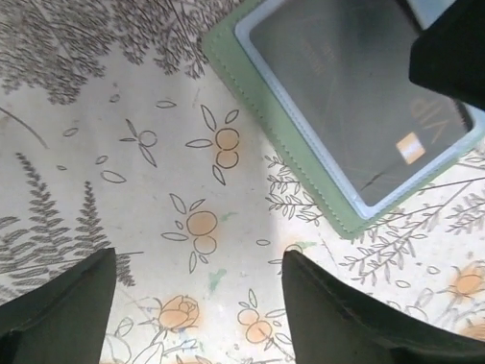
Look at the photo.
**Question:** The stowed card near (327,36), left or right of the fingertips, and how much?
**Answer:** Right: 1.9in.

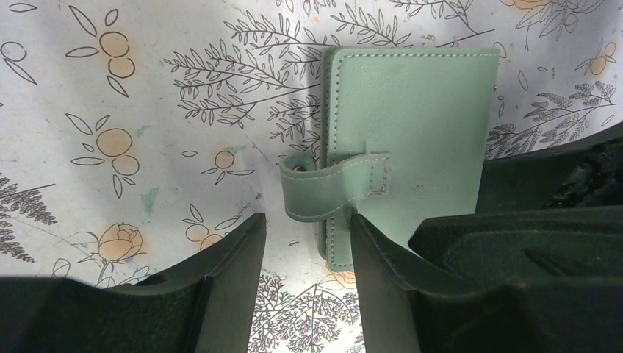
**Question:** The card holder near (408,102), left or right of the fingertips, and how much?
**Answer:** Right: 1.7in.

